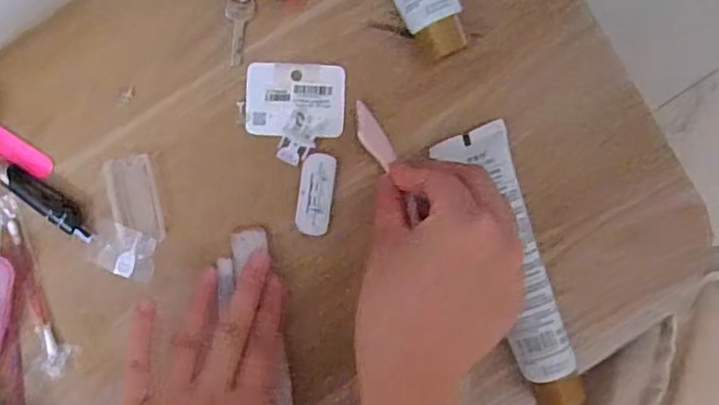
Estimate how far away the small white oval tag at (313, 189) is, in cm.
36.0
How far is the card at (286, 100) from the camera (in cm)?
36.2
